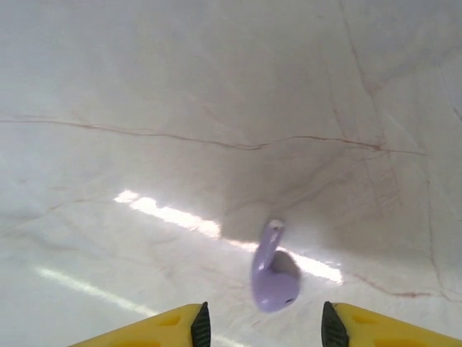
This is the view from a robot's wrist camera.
<question>gripper pushed 4 cm where it points... still short of the lavender earbud at <275, 289>?</question>
<answer>No</answer>
<question>From the jaws, how far left or right is the lavender earbud at <275, 289>? Tell me briefly.</question>
<answer>Roughly 0.4 cm right.</answer>
